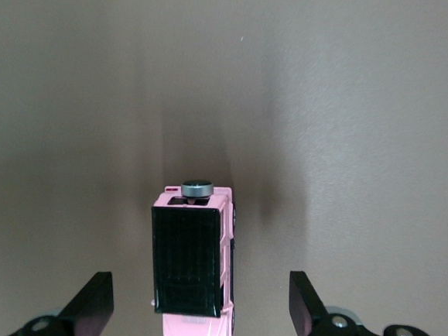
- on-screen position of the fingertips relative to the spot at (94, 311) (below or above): above
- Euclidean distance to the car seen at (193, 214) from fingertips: 36 millimeters
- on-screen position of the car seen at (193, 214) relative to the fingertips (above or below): above
